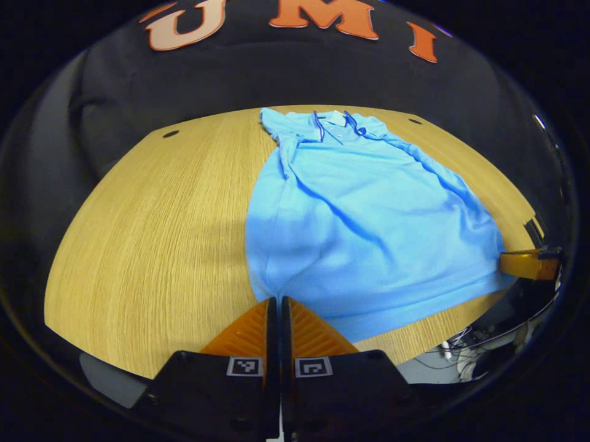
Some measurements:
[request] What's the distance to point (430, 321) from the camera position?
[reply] 12.5 cm
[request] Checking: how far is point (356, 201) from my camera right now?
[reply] 22.0 cm
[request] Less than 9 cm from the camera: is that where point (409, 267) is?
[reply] nope
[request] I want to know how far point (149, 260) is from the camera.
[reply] 16.8 cm
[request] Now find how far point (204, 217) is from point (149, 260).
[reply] 8.8 cm
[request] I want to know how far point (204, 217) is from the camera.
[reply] 21.3 cm
